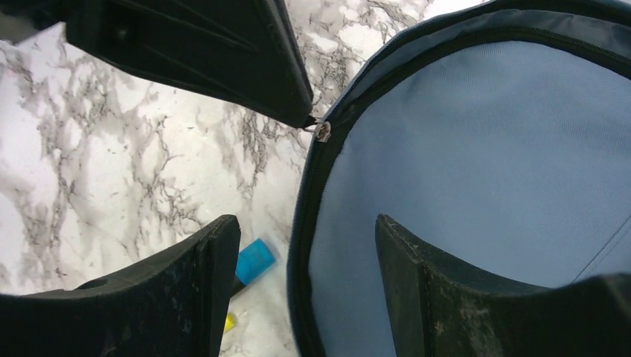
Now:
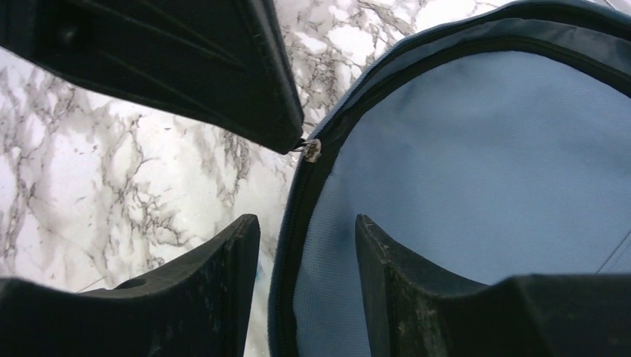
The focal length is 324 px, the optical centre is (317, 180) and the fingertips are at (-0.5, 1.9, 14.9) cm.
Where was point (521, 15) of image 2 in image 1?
[517, 5]
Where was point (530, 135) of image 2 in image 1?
[532, 120]
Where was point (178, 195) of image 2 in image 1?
[202, 188]
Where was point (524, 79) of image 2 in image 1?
[525, 67]
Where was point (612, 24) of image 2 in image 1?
[611, 10]
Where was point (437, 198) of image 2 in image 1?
[443, 182]
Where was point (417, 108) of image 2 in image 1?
[422, 98]
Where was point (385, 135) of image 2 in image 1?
[392, 124]
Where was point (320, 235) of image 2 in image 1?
[330, 220]
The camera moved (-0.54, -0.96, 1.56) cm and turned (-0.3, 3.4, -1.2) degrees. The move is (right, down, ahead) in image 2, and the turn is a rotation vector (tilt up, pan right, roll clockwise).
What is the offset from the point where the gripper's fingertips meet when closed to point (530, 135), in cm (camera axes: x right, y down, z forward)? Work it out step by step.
In image 1: (532, 120)
Lens distortion: small
With the camera's turn undone = (532, 120) rotated by (0.3, -3.4, 1.2) degrees = (507, 125)
Disparity in x = 507 − 530 = -23 px
Pixels from centre = 507 − 317 = 190 px
Depth = (focal length × move right − pixels from centre × move ahead) / disparity = (324 × (-0.54) − 190 × 1.56) / (-23) = (-174.96 − 296.4) / (-23) = -471.36 / (-23) = 20.5 cm
Right of the camera ≈ 13.7 cm
Down from the camera ≈ -2.9 cm
Offset = (right, down, depth) − fingertips = (13.7, -2.9, 20.5) − (-0.5, 1.9, 14.9) = (14.2, -4.8, 5.6) cm
Is that point where the fingertips would close? no
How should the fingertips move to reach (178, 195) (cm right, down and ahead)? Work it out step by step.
In image 1: (202, 188)
Lens distortion: small
With the camera's turn undone = (202, 188) rotated by (0.3, -3.4, 1.2) degrees = (180, 184)
Disparity in y = 184 − 195 = -11 px
Pixels from centre = 184 − 180 = 4 px
Depth = (focal length × move down − pixels from centre × move ahead) / disparity = (324 × (-0.96) − 4 × 1.56) / (-11) = (-311.04 − 6.24) / (-11) = -317.28 / (-11) = 28.8 cm
Right of the camera = (x − centre x) × depth / focal length = (178 − 317) × 28.8 / 324 = -12.4 cm
Down from the camera = (y − centre y) × depth / focal length = (195 − 180) × 28.8 / 324 = 1.3 cm
Offset = (right, down, depth) − fingertips = (-12.4, 1.3, 28.8) − (-0.5, 1.9, 14.9) = (-11.9, -0.6, 13.9) cm
Is that point where the fingertips would close? no
